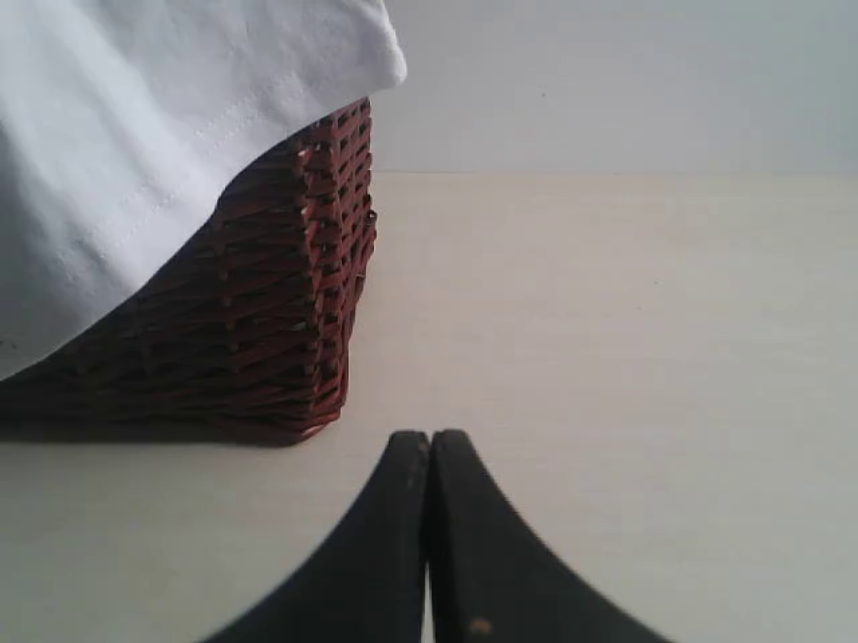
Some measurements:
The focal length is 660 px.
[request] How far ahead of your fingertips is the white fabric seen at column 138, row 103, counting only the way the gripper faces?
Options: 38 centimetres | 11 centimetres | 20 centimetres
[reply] 11 centimetres
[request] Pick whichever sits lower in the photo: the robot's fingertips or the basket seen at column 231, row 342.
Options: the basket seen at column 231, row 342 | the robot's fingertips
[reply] the robot's fingertips
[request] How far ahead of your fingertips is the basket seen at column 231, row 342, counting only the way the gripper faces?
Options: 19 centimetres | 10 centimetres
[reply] 19 centimetres
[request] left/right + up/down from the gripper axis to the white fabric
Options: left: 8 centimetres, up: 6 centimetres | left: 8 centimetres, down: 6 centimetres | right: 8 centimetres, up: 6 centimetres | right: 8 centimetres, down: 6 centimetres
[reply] left: 8 centimetres, up: 6 centimetres
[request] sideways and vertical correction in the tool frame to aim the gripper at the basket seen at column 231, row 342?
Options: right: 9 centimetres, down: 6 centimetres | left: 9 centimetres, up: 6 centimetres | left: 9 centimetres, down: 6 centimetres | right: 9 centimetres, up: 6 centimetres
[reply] left: 9 centimetres, down: 6 centimetres
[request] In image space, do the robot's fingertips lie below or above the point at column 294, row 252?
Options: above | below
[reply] below
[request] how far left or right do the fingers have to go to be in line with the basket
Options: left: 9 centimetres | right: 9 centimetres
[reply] left: 9 centimetres
